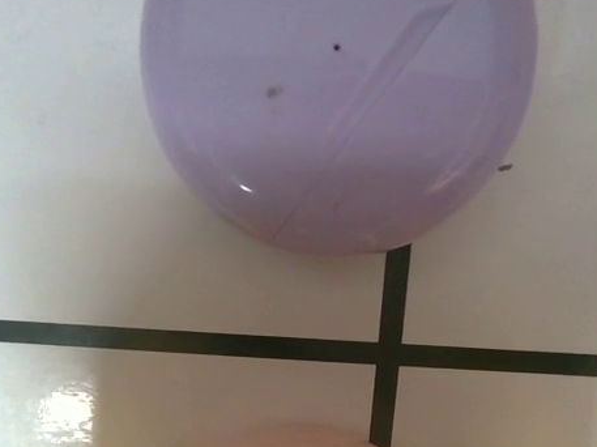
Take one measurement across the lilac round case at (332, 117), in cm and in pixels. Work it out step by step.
Actual span ≈ 4.7 cm
Edge pixels: (150, 117), (523, 117)
Span in the image = 523 - 150 = 373 px
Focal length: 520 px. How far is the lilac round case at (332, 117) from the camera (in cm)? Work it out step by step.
Distance = focal length · actual span / span in the image = 520 · 4.7 / 373 = 6.6 cm
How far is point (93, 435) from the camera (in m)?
0.093
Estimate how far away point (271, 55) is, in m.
0.060
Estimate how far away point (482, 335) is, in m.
0.086
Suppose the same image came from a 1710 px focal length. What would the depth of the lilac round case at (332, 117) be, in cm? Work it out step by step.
Distance = focal length · actual span / span in the image = 1710 · 4.7 / 373 = 21.5 cm
